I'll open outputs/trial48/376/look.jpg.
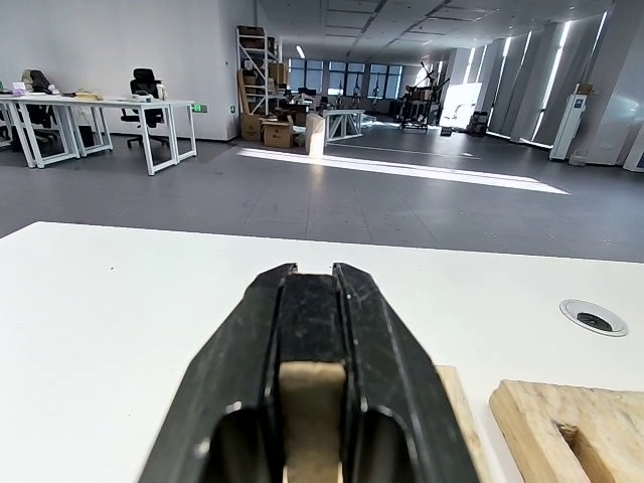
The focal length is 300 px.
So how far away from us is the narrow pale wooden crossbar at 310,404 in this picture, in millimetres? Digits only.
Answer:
58
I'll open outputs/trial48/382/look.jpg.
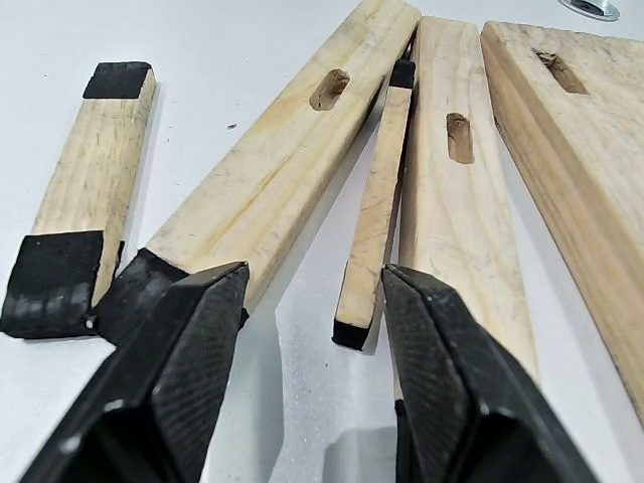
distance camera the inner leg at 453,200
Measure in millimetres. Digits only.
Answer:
124
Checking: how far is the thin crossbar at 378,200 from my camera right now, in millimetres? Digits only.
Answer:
136
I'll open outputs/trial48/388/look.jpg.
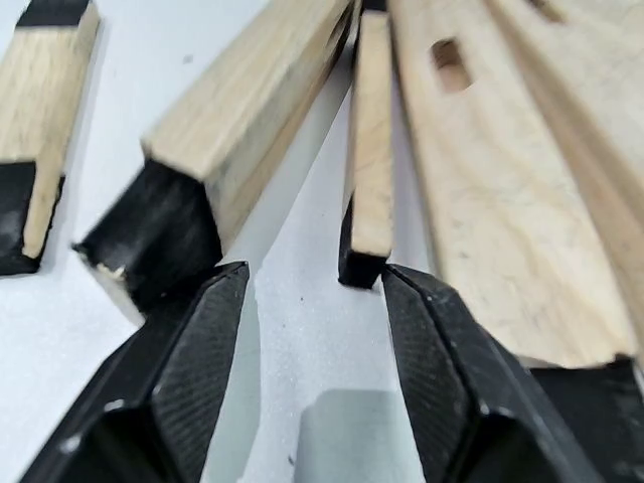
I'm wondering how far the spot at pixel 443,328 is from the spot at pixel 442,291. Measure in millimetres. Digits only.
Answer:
12
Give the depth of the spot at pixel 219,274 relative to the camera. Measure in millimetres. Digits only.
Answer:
80
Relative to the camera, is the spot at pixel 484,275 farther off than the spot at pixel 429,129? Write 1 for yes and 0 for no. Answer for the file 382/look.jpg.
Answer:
0
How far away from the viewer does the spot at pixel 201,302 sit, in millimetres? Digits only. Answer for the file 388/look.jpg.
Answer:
69
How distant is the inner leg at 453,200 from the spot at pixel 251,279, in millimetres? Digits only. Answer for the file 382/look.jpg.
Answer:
86
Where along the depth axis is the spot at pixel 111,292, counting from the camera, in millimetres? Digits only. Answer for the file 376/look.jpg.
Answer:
300
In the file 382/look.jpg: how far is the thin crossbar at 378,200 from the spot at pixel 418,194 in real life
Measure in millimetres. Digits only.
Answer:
18
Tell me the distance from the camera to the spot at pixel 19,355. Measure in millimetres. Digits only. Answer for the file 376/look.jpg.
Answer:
227
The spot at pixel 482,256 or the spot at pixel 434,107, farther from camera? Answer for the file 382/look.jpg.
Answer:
spot at pixel 434,107
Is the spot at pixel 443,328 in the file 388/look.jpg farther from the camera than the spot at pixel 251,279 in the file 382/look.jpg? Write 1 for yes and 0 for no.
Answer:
0
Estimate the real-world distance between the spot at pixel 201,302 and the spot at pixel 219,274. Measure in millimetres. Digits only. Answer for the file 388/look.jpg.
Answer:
13
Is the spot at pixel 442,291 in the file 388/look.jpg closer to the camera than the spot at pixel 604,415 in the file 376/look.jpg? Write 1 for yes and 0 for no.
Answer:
1
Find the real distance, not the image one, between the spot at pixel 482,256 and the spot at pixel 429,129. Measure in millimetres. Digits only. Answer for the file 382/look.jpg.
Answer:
72
